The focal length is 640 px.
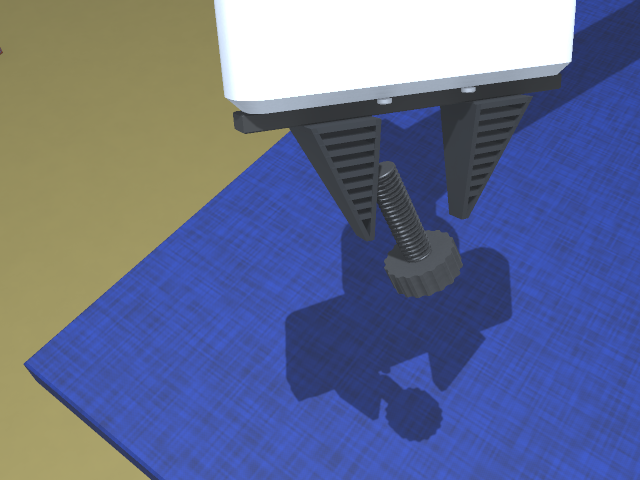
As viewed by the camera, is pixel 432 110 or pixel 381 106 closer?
pixel 381 106

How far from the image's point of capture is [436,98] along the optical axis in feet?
0.734

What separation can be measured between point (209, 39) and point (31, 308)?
1.070 m

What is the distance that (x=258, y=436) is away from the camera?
0.391m

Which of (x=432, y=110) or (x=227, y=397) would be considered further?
(x=432, y=110)

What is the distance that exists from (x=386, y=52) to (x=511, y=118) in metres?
0.064

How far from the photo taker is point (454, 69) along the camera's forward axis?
214 millimetres

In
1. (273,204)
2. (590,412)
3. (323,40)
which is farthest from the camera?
(273,204)

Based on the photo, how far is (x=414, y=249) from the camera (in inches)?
9.44

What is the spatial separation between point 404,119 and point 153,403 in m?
0.329

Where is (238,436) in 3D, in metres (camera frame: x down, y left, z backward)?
(0.121, 0.050, -0.391)

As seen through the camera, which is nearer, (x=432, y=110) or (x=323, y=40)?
(x=323, y=40)

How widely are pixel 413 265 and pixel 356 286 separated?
0.220 meters

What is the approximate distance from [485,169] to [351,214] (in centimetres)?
5.7

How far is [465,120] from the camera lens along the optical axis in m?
0.231

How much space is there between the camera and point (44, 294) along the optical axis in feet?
4.719

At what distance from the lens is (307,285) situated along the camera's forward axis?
0.461 metres

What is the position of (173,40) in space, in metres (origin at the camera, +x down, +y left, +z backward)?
(-0.646, 0.475, -2.059)

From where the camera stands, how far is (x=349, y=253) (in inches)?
18.88

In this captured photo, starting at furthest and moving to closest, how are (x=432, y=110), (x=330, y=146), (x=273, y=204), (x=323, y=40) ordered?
(x=432, y=110) → (x=273, y=204) → (x=330, y=146) → (x=323, y=40)

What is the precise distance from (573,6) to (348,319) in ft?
0.871

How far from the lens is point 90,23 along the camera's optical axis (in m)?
2.123

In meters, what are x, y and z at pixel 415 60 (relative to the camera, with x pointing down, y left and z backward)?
(-0.058, -0.031, -0.207)
